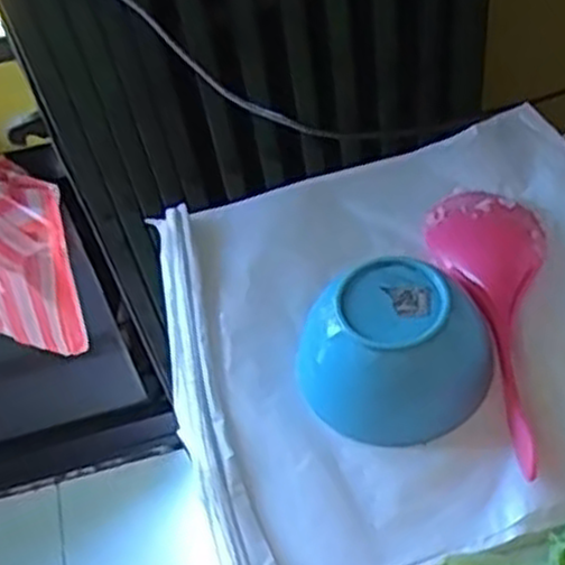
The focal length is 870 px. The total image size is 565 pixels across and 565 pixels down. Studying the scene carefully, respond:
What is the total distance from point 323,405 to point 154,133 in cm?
29.8

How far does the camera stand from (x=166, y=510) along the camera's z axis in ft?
5.262

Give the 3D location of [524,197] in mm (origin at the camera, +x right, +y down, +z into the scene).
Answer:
(146, -51, 516)

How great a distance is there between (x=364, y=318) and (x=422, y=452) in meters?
0.073

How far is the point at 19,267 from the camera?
108.5 centimetres

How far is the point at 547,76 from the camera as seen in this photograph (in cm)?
68.5

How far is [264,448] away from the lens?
0.435m

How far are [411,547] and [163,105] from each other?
376mm

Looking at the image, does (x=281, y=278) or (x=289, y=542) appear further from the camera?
(x=281, y=278)

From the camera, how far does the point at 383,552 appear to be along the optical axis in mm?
396

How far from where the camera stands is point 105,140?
646 millimetres

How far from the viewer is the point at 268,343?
1.563 feet

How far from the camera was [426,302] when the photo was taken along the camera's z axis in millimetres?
421

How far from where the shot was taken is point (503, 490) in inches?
15.94

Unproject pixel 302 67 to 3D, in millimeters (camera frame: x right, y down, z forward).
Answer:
(15, -156, 630)

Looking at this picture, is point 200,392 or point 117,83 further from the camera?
point 117,83

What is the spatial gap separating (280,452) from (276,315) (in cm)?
8.6

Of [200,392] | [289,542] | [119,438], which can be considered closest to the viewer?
[289,542]

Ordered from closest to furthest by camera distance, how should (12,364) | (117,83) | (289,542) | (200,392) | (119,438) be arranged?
(289,542), (200,392), (117,83), (119,438), (12,364)

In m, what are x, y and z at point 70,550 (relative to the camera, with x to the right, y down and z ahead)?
(-0.381, 0.485, 1.622)

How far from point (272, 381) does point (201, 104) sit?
24.6 cm

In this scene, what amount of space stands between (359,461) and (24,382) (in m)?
1.473

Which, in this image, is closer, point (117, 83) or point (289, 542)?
point (289, 542)
